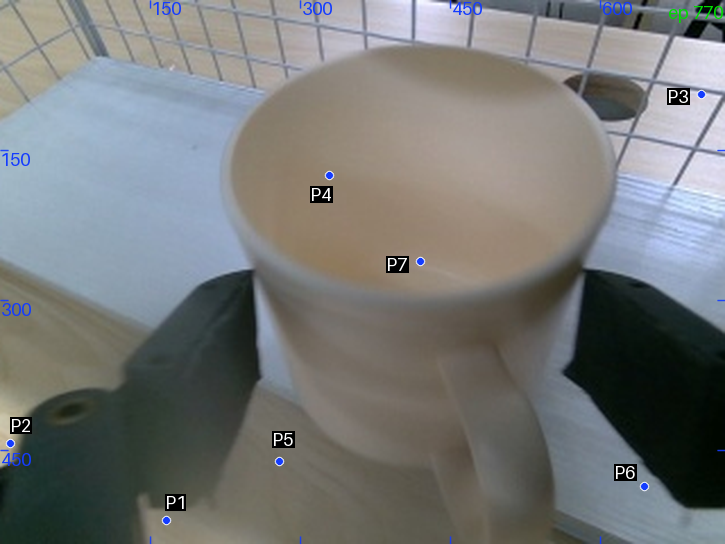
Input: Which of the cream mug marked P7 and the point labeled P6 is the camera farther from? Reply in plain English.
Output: Between the cream mug marked P7 and the point labeled P6, the one lying at greater depth is the cream mug marked P7.
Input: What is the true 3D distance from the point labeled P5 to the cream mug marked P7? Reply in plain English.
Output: A straight line from the point labeled P5 to the cream mug marked P7 would be 85 millimetres long.
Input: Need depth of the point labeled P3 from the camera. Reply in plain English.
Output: In this image, the depth of the point labeled P3 is roughly 274 millimetres.
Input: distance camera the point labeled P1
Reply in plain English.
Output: As far as I can tell, the point labeled P1 is 163 millimetres from the camera.
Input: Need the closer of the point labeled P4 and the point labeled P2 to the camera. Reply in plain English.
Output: For the point labeled P4 versus the point labeled P2, closer to the camera is the point labeled P4.
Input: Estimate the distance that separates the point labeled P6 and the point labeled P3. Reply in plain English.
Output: As the crow flies, the point labeled P6 to the point labeled P3 is 238 millimetres.
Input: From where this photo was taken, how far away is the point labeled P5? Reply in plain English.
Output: Relative to the camera, the point labeled P5 sits at a depth of 171 millimetres.
